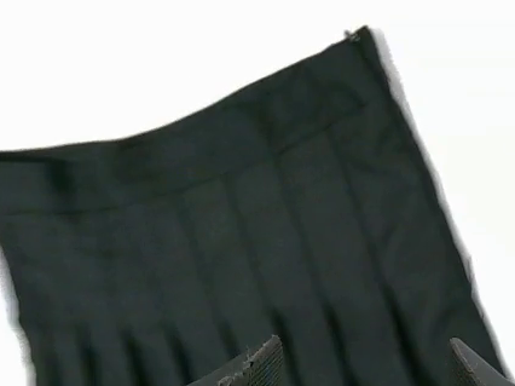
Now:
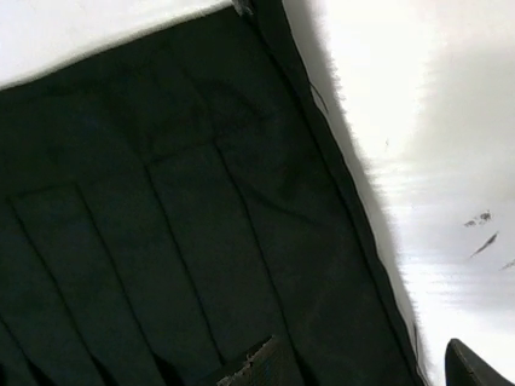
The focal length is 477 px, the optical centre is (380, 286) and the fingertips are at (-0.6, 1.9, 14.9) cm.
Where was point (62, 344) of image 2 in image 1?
[194, 307]
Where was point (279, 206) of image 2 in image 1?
[370, 169]
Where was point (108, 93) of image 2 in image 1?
[256, 109]
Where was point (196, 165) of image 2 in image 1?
[312, 149]
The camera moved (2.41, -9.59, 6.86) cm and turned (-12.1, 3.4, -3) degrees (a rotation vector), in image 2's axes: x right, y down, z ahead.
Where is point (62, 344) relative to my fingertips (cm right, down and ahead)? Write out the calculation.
Same point in image 1: (194, 307)
Lens distortion: small
With the camera's turn undone = (194, 307) rotated by (12.1, -3.4, 3) degrees = (159, 194)
Disparity in y = 194 − 344 = -150 px
Pixels from centre = 194 − 286 = -92 px
Depth = (focal length × move down − pixels from centre × move ahead) ÷ disparity = (477 × (-9.59) − (-92) × 6.86) ÷ (-150) = (-4574.43 − (-631.12)) ÷ (-150) = -3943.31 ÷ (-150) = 26.3 cm
Right of the camera ≈ -17.8 cm
Down from the camera ≈ 3.2 cm
Offset = (right, down, depth) − fingertips = (-17.8, 3.2, 26.3) − (-0.6, 1.9, 14.9) = (-17.2, 1.3, 11.4) cm
Between the fingers? no
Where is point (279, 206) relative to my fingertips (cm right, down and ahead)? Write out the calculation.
Same point in image 1: (370, 169)
Lens distortion: small
With the camera's turn undone = (370, 169) rotated by (12.1, -3.4, 3) degrees = (349, 53)
Disparity in y = 53 − 206 = -153 px
Pixels from centre = 53 − 286 = -233 px
Depth = (focal length × move down − pixels from centre × move ahead) ÷ disparity = (477 × (-9.59) − (-233) × 6.86) ÷ (-153) = (-4574.43 − (-1598.38)) ÷ (-153) = -2976.05 ÷ (-153) = 19.5 cm
Right of the camera = (x − centre x) × depth ÷ focal length = (279 − 380) × 19.5 ÷ 477 = -4.1 cm
Down from the camera = (y − centre y) × depth ÷ focal length = (206 − 286) × 19.5 ÷ 477 = -3.3 cm
Offset = (right, down, depth) − fingertips = (-4.1, -3.3, 19.5) − (-0.6, 1.9, 14.9) = (-3.5, -5.2, 4.6) cm
Between the fingers? no
